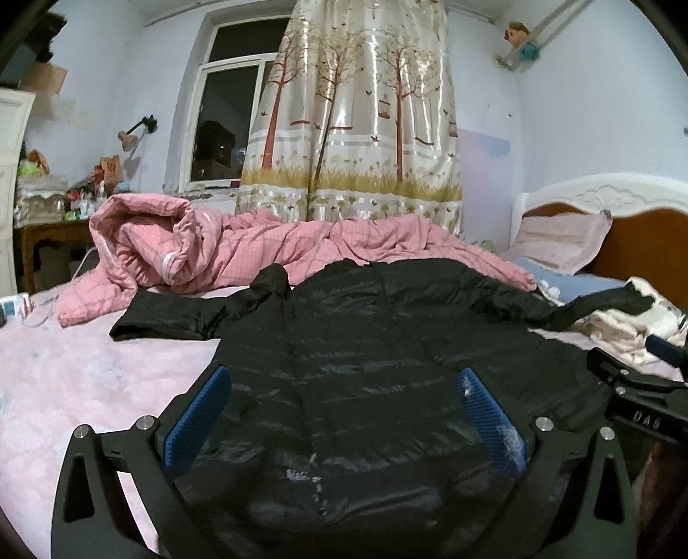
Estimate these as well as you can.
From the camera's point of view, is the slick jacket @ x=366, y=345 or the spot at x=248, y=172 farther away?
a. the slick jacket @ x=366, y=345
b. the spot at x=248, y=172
b. the spot at x=248, y=172
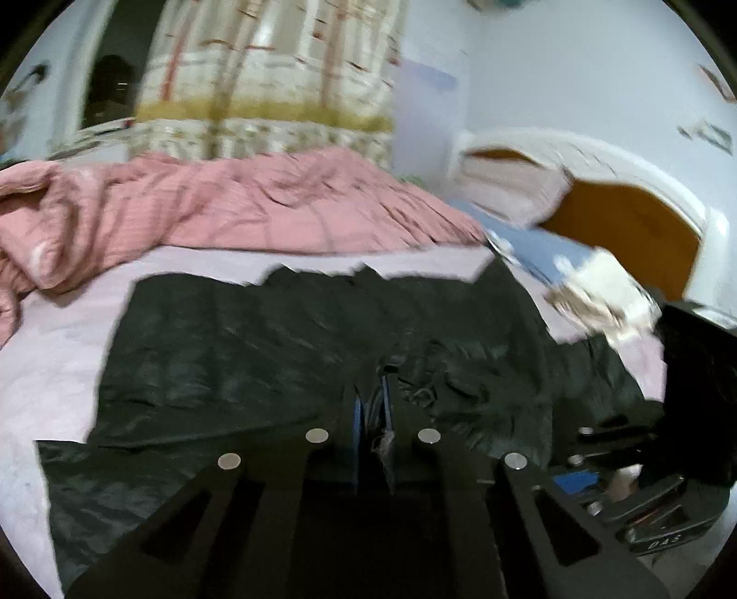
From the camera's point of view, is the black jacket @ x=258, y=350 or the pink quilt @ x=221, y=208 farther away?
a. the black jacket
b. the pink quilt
b. the pink quilt
